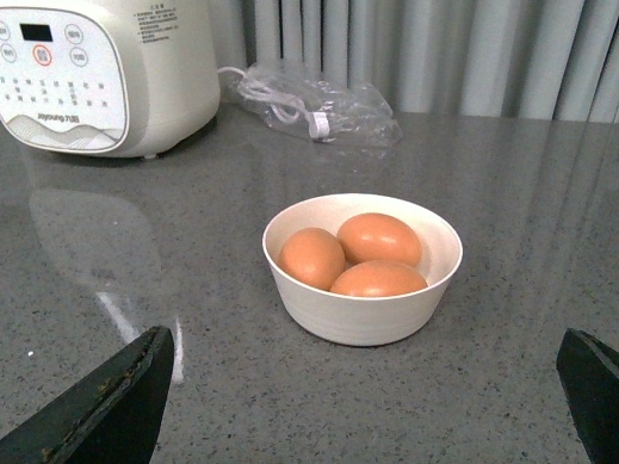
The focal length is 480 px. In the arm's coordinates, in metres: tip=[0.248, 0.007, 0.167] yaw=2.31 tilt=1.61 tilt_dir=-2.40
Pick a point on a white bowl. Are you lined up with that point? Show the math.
White bowl: pixel (360, 302)
Where the gripper would land if lowered vertically: below the picture
Error right in the picture: about 0.011 m
Error up in the picture: about 0.119 m
Picture right, in the arm's axes = (cos(yaw), sin(yaw)) = (cos(2.31), sin(2.31)) = (-0.674, 0.739)
Picture up, in the arm's axes = (-sin(yaw), cos(yaw)) = (-0.739, -0.674)
Move = error right * picture right + error up * picture up = 0.011 * (-0.674, 0.739) + 0.119 * (-0.739, -0.674) = (-0.095, -0.072) m
Goal = tip + move = (0.248, 0.007) + (-0.095, -0.072) = (0.153, -0.065) m
Distance to move = sqrt((-0.095)^2 + (-0.072)^2) = 0.119 m
Lined up (within 0.02 m)? 0.119 >= 0.02, so no
